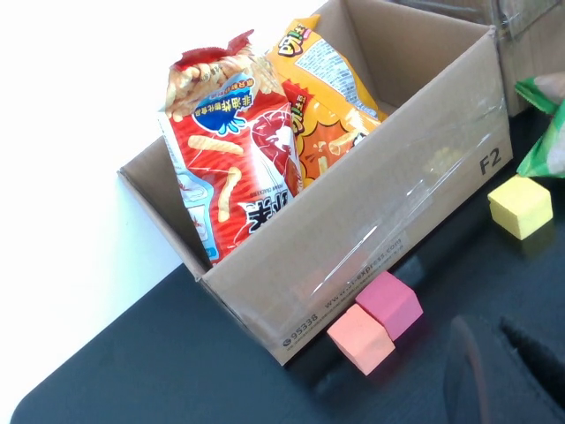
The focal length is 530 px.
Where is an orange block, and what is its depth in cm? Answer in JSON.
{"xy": [364, 340], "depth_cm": 43.9}
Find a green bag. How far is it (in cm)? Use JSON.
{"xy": [544, 92], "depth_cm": 53.6}
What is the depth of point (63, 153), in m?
0.523
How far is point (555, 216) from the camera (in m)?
0.480
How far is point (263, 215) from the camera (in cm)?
43.2
